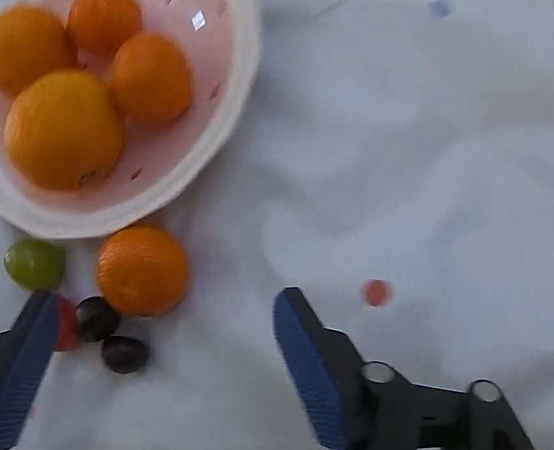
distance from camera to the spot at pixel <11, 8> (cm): 16.4
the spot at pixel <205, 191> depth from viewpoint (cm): 18.3
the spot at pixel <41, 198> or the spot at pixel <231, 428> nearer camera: spot at pixel <231, 428>
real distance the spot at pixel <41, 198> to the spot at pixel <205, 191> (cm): 9.8
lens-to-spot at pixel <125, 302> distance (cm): 16.4
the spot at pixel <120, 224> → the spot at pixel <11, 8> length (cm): 14.6
